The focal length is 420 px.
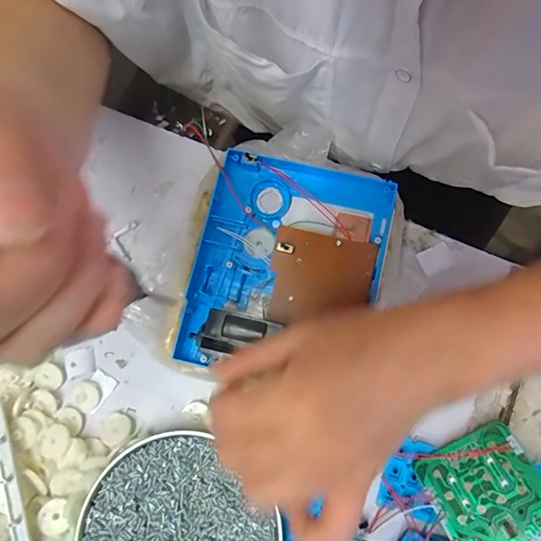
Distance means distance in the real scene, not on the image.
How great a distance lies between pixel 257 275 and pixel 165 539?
7.74 inches

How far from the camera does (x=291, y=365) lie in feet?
0.65

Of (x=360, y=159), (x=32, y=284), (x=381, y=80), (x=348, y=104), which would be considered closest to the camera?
(x=32, y=284)

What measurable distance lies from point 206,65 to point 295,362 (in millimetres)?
329

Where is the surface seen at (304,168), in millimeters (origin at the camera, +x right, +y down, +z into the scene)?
(27, -80, 331)

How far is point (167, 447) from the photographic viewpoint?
0.31 m

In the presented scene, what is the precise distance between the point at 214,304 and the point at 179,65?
243 millimetres

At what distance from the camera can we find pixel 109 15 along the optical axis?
0.30m

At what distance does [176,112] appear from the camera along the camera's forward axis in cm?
108.0

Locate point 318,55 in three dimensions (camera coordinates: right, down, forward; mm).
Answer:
(34, -149, 296)

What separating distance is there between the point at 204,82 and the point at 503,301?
0.35 metres

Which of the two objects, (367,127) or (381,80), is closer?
(381,80)

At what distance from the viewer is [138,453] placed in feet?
0.99

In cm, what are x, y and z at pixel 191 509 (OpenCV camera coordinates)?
(-5.6, 17.1, 30.1)

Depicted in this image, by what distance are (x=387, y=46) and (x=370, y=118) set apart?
2.23 inches

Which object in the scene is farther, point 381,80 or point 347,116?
point 347,116

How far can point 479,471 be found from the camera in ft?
0.92

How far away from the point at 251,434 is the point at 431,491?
6.87 inches

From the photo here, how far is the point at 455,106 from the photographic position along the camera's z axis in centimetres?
26.7

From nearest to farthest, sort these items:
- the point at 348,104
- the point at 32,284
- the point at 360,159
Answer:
the point at 32,284 < the point at 348,104 < the point at 360,159

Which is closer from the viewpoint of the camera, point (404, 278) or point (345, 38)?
point (345, 38)

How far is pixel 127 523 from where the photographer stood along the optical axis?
0.29 metres

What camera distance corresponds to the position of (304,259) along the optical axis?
0.31 m
